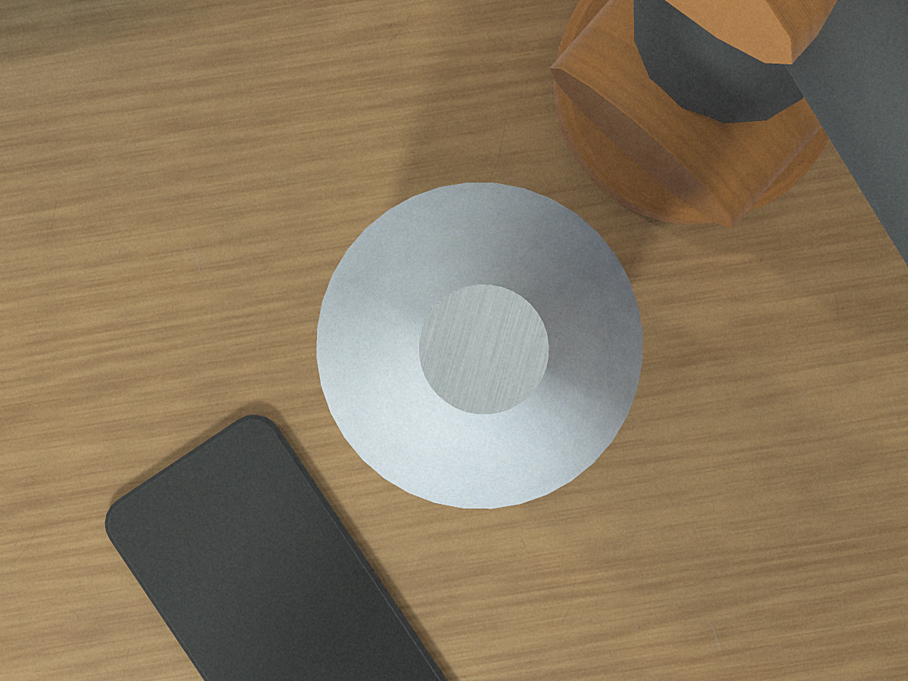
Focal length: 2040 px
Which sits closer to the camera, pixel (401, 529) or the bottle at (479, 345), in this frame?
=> the bottle at (479, 345)
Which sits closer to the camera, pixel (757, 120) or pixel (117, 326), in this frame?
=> pixel (757, 120)
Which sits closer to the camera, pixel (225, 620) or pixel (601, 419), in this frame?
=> pixel (601, 419)
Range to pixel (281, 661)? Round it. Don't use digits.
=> seventy-seven centimetres
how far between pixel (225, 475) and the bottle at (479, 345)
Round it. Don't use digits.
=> thirty-two centimetres
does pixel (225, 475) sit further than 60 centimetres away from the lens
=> yes
